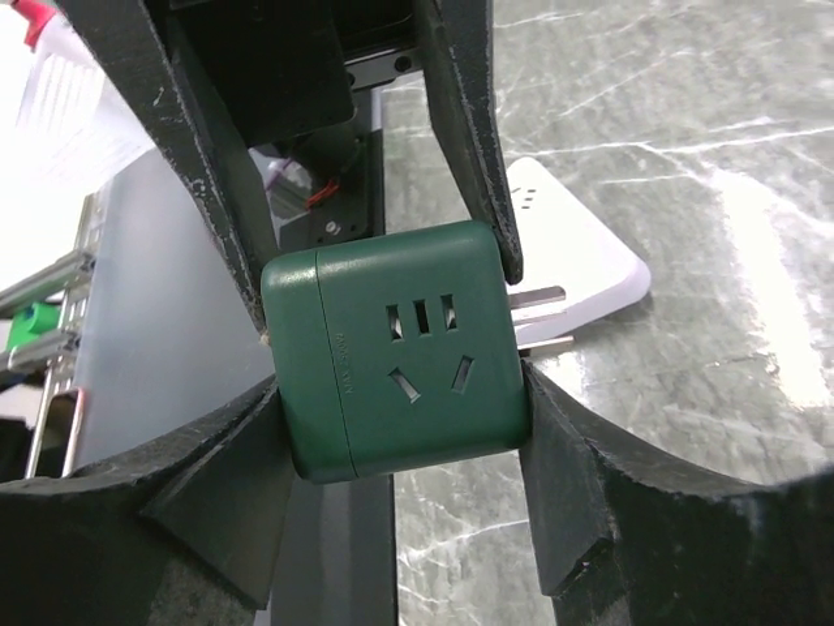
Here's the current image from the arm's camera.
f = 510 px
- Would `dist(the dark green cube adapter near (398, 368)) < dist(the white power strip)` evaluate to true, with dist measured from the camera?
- Yes.
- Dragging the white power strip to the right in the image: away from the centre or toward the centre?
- Away from the centre.
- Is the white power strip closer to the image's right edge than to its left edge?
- Yes.
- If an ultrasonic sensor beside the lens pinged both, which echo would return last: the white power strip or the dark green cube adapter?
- The white power strip.
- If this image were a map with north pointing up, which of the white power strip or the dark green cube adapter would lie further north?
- The white power strip.
